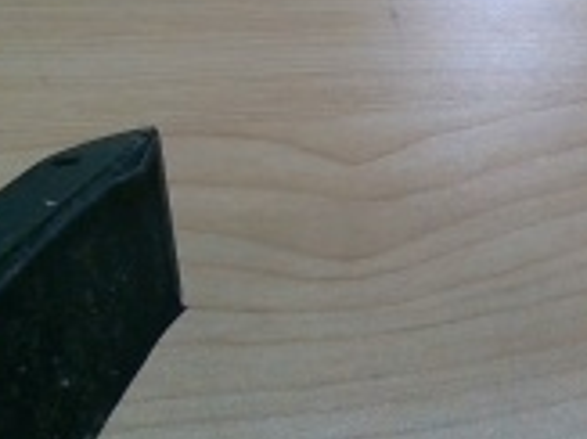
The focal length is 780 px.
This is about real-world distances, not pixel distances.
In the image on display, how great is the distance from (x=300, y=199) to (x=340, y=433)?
0.050 meters

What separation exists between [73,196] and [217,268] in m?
0.073

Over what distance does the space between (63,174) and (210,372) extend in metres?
0.062

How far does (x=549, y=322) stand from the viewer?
13.6 cm

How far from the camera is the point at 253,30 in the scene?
197 millimetres

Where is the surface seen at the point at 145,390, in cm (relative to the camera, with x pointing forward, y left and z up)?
(13.7, 2.2, -2.7)

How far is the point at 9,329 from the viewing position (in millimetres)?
69

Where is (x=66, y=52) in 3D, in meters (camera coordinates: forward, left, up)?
(0.196, 0.051, 0.040)

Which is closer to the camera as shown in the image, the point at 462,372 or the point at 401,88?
the point at 462,372

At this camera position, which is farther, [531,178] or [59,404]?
[531,178]

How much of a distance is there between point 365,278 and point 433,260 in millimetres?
13

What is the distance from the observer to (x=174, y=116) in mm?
179

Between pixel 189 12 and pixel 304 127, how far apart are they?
0.052 metres

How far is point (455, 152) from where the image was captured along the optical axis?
165 mm

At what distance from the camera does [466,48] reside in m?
0.187

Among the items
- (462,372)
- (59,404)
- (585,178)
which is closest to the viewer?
(59,404)

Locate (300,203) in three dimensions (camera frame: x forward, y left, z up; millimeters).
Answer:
(160, -2, 3)

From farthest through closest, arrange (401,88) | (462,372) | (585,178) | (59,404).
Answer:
(401,88), (585,178), (462,372), (59,404)

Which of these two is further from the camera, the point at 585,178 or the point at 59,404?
the point at 585,178

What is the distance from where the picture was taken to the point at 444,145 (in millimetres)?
166

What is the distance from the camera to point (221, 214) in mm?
160

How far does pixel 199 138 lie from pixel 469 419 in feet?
0.274

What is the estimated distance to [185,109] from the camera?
0.591 ft
